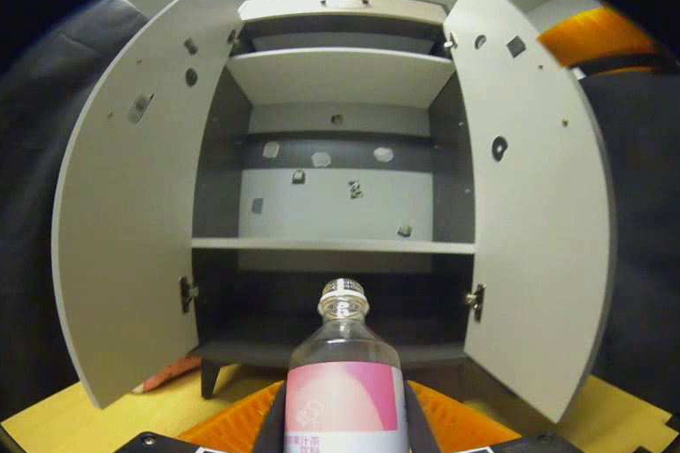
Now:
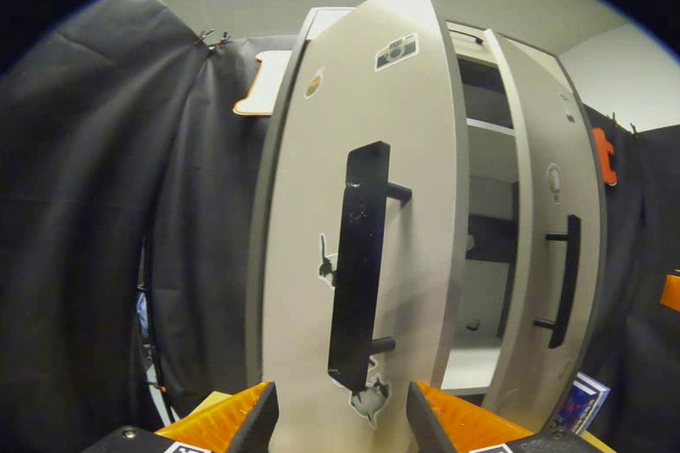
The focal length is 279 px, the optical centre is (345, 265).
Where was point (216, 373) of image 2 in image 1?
hidden
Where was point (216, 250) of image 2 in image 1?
hidden
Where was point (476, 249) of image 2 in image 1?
[393, 160]
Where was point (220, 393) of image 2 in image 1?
hidden
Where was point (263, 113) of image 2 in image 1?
hidden
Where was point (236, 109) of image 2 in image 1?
hidden
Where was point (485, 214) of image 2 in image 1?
[402, 132]
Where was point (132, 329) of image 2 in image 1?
hidden
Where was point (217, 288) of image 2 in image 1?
hidden
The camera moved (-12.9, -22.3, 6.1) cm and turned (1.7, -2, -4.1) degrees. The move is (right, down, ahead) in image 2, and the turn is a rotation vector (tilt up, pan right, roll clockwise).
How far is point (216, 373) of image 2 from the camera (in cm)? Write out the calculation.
Same point in image 1: hidden, so can't triangulate
Depth by eye ≈ 72.1 cm
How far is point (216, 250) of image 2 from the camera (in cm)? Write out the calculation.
Same point in image 1: hidden, so can't triangulate
Depth by eye ≈ 70.2 cm
